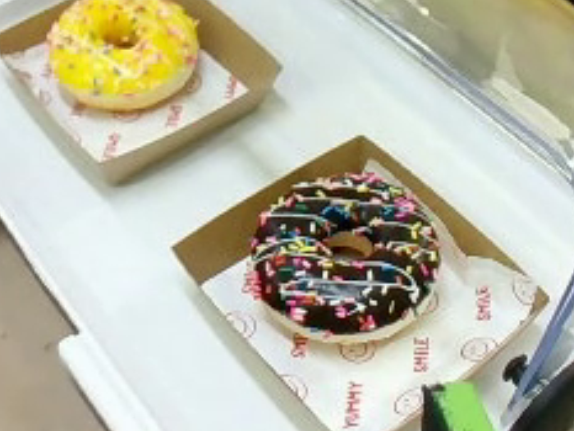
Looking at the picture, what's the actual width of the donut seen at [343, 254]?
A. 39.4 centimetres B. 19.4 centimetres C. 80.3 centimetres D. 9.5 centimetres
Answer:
D. 9.5 centimetres
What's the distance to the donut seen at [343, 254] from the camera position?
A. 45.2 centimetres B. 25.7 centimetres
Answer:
A. 45.2 centimetres
